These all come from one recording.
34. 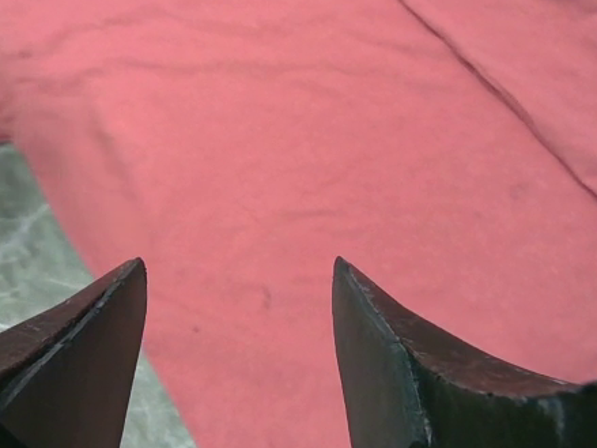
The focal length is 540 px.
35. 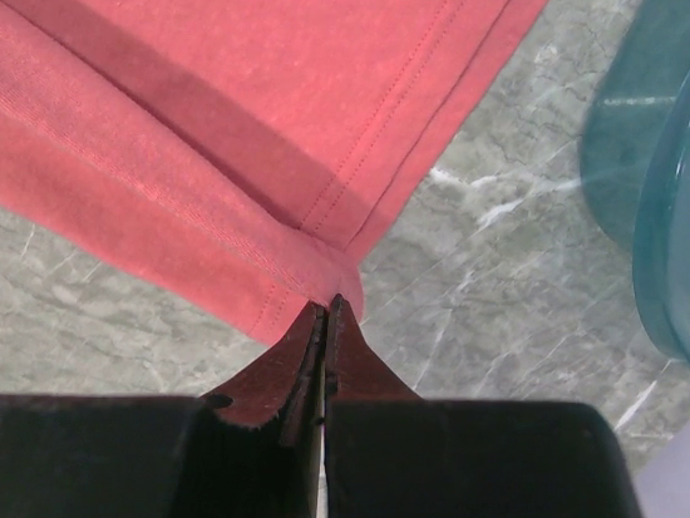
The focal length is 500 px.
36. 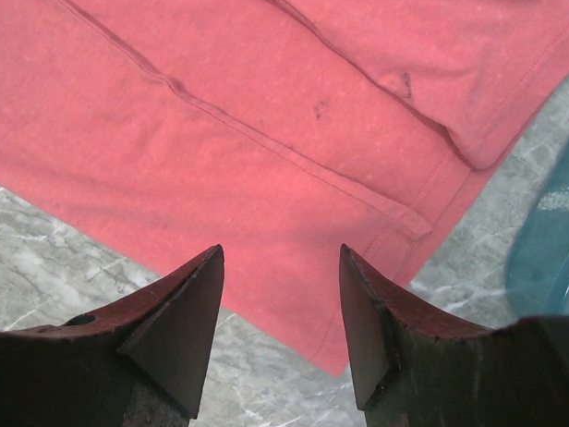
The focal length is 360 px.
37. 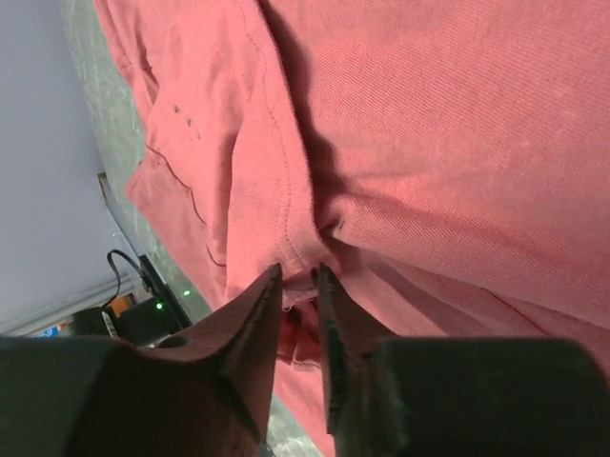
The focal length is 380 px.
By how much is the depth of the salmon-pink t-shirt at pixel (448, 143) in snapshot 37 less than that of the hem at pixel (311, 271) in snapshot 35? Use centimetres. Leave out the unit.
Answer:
7.8
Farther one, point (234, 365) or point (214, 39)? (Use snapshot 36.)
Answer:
point (234, 365)
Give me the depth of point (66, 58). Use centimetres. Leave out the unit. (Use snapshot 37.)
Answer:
52.1
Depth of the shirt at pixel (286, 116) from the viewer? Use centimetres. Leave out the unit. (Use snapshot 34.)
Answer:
38.2
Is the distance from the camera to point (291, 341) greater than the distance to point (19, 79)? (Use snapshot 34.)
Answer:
no
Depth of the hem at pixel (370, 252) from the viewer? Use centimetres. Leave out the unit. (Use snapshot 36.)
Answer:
24.0
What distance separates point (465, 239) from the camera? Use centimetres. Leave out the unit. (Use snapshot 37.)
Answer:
10.0
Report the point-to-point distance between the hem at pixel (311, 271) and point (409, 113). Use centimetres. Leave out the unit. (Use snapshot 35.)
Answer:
7.3
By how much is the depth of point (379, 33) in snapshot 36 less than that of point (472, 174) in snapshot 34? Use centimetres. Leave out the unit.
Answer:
14.1
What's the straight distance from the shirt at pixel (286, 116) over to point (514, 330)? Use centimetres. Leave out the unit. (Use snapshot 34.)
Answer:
20.4
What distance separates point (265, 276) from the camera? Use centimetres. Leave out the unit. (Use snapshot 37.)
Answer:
12.8
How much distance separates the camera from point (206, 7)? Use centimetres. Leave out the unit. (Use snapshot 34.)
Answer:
40.7
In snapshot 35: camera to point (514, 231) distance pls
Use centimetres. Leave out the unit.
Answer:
21.7
